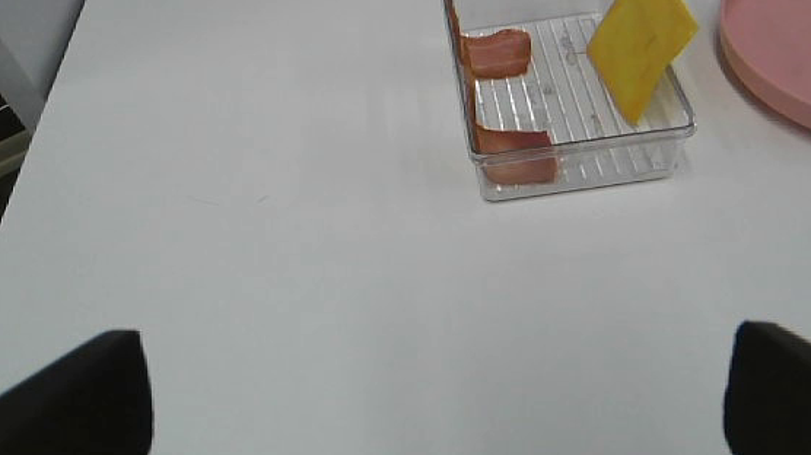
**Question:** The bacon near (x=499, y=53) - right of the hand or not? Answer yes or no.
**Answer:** Yes

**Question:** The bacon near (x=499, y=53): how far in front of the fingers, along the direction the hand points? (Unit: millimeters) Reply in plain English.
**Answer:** 436 millimetres or so.

